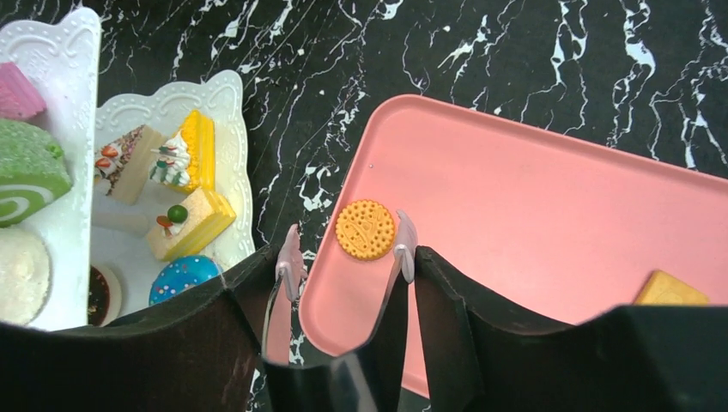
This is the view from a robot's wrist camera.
If the photo were rotated 180 degrees, which side of the round yellow biscuit would the blue doughnut be on, left or right? right
If the right side of the image is trimmed away right up to the gripper, is the blue doughnut removed? no
Which way should the camera pan to bring the pink tray at column 555, row 215 to the centre of the view, left or right? right
